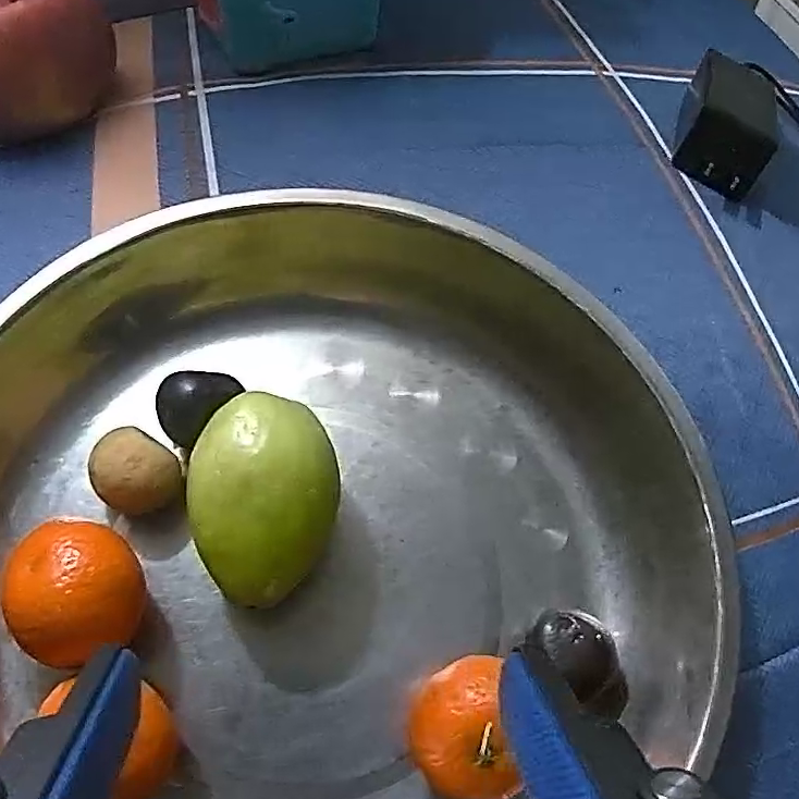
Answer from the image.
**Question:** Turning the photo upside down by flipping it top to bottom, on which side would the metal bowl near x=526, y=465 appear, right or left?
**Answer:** right

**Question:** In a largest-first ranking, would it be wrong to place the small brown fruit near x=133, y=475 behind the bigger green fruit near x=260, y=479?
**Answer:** no

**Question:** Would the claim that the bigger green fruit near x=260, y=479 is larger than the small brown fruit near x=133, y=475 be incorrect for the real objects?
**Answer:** no

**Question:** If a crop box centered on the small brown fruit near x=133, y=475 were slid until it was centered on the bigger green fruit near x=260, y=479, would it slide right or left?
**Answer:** right

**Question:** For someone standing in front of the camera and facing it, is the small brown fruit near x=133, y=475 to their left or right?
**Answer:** right

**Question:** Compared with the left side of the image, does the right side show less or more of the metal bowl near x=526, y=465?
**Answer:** more

